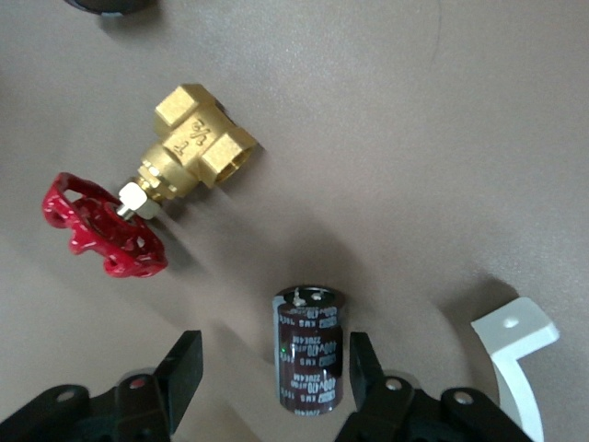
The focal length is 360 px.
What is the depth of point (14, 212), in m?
0.18
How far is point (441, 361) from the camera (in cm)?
16.3
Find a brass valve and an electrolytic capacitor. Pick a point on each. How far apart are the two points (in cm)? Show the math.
Brass valve: at (199, 138), depth ≈ 13.3 cm
Electrolytic capacitor: at (309, 351), depth ≈ 13.9 cm
Gap in the image plane ≈ 9.1 cm
Depth gap = 13.9 - 13.3 = 0.6 cm
Total distance = √(gap in the image plane² + depth gap²) = √(9.1² + 0.6²) = 9.1 cm
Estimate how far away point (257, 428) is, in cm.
18.2
